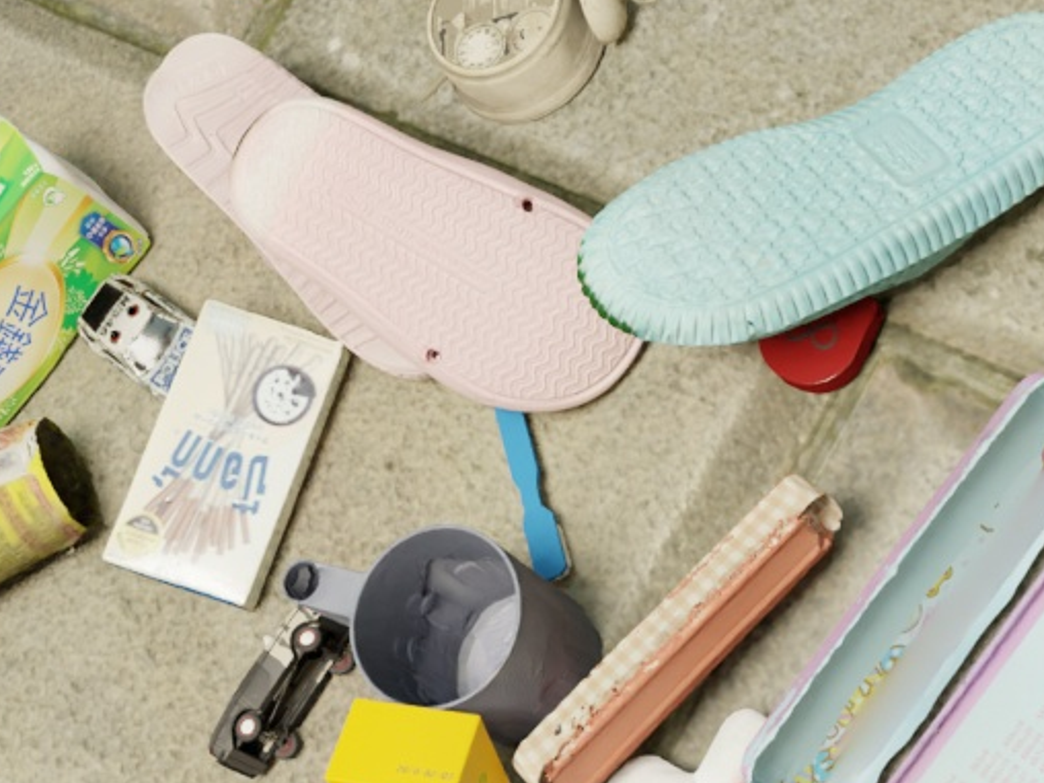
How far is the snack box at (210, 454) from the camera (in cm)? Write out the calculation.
Endpoints: (279, 321), (175, 586)
Physical size ≈ 15.0 cm
Size in the image = √((279 − 175)² + (586 − 321)²) = 285 px
Focal length ≈ 1890 px
Distance = focal length × physical size / size in the image = 1890 × 15.0 / 285 = 99.5 cm
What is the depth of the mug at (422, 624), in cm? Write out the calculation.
Endpoints: (295, 562), (533, 729)
Physical size ≈ 13.5 cm
Size in the image = √((533 − 295)² + (729 − 562)²) = 291 px
Distance = focal length × physical size / size in the image = 1890 × 13.5 / 291 = 87.7 cm
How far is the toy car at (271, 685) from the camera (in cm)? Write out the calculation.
Endpoints: (332, 619), (234, 771)
Physical size ≈ 9.0 cm
Size in the image = √((332 − 234)² + (771 − 619)²) = 181 px
Distance = focal length × physical size / size in the image = 1890 × 9.0 / 181 = 94.0 cm
